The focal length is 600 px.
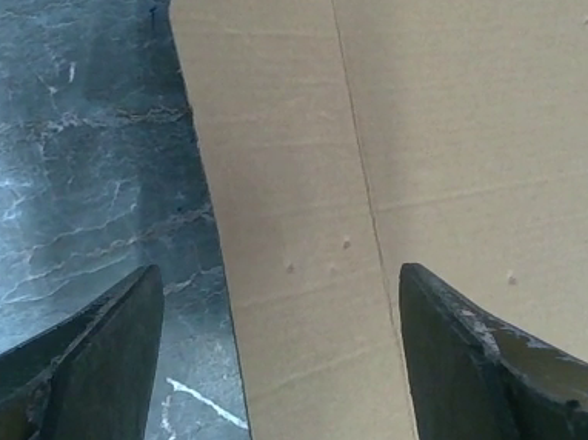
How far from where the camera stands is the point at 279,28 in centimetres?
18.1

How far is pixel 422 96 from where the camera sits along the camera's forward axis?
202 millimetres

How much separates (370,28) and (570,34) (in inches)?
3.45

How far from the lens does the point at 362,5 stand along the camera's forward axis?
0.646 feet

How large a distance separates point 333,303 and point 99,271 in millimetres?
76

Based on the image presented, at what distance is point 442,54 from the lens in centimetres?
20.8

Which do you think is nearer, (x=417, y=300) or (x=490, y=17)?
(x=417, y=300)

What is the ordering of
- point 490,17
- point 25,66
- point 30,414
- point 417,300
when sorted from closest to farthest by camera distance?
point 30,414
point 417,300
point 25,66
point 490,17

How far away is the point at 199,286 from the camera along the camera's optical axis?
0.21 meters

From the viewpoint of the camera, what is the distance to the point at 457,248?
0.20m

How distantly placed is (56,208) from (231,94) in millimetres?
65

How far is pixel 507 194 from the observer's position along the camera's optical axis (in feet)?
0.69

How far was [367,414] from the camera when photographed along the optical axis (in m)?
0.18

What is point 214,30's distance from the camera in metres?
0.17

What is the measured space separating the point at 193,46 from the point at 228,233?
5.4 cm

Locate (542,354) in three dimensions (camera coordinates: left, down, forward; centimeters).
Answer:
(-3.7, 2.0, 9.0)

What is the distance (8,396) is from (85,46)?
0.13 m

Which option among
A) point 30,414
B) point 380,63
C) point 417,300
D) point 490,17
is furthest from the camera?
point 490,17

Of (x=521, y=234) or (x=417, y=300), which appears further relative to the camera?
(x=521, y=234)

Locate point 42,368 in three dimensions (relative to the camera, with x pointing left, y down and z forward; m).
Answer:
(0.036, 0.021, 0.086)

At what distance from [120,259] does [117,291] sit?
73 millimetres

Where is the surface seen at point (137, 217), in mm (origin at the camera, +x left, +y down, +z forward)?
(50, -1, 193)

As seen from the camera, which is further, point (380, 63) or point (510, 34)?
point (510, 34)
